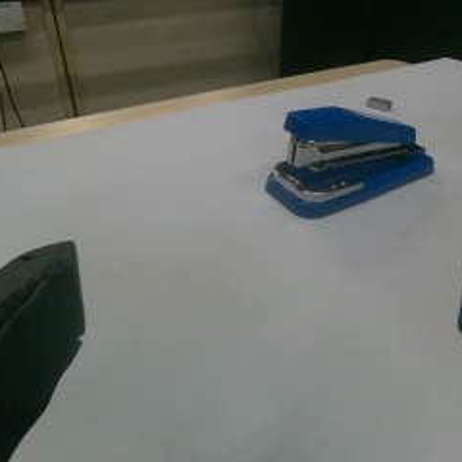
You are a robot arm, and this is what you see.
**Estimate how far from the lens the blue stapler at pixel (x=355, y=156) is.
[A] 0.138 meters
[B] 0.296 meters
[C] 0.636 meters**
B

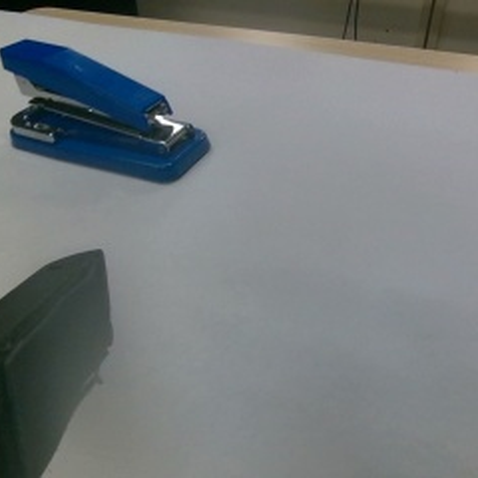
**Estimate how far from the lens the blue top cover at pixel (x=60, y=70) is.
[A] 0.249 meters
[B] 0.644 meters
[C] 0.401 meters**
A

